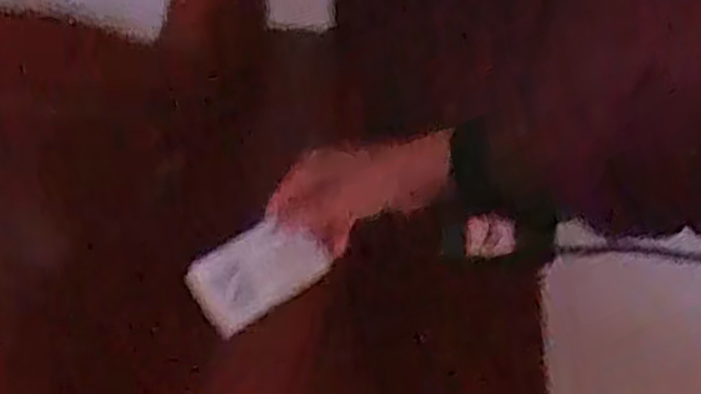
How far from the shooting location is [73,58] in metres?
0.51

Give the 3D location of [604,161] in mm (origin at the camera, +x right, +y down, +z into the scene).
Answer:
(196, -27, 668)

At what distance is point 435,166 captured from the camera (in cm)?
55.9

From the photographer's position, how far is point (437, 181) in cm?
56.4

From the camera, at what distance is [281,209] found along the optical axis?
0.59 meters

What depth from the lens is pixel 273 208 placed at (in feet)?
1.95

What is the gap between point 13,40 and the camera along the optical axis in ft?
1.54

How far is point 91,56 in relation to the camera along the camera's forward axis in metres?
0.52

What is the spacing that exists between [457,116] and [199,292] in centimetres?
33.7

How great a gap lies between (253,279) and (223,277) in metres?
0.02

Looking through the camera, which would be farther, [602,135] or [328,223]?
[602,135]

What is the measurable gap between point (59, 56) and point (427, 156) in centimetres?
24.8

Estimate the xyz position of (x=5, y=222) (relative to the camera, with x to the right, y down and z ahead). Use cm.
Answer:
(-28.2, 2.0, 64.5)

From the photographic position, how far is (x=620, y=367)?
3.355ft

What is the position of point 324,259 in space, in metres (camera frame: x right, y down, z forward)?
(-0.020, 0.045, 0.586)

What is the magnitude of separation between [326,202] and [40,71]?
0.688 feet

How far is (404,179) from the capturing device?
0.56 m

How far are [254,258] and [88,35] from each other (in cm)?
19.4

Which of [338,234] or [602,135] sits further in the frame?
[602,135]
